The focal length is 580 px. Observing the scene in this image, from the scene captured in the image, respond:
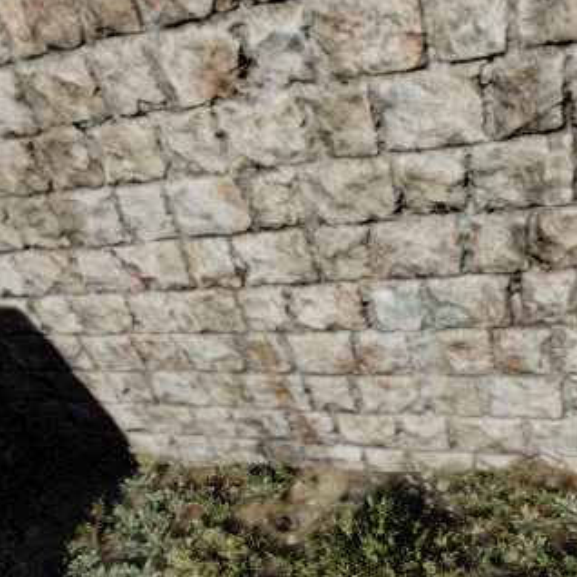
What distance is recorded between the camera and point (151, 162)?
15.1 ft

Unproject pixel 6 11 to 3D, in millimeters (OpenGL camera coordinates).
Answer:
(-1825, 1787, -4393)

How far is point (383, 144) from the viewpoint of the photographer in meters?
3.88

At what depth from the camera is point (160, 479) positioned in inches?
268

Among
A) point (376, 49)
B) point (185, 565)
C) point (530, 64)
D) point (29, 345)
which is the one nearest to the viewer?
point (530, 64)

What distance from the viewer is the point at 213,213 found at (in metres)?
4.65

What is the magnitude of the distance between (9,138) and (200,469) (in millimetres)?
3837

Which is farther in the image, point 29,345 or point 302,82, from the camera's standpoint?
point 29,345

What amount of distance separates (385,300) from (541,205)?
136cm

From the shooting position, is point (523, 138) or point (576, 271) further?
point (576, 271)

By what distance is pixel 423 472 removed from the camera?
17.8 feet

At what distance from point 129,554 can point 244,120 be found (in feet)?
14.6

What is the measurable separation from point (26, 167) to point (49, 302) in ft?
4.54

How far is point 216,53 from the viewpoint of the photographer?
3.98 metres

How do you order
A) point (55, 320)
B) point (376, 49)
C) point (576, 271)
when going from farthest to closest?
point (55, 320) → point (576, 271) → point (376, 49)

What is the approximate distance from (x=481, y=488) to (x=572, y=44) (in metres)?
3.61

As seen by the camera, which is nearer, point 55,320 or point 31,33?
point 31,33

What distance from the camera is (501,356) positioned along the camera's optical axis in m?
4.41

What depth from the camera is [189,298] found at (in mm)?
5231

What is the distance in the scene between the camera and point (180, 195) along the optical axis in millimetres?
4666

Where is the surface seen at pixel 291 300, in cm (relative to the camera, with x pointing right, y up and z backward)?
(4, -12, -483)

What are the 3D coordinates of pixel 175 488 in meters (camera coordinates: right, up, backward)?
(-1.26, -2.29, -6.53)

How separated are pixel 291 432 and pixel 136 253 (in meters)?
2.27
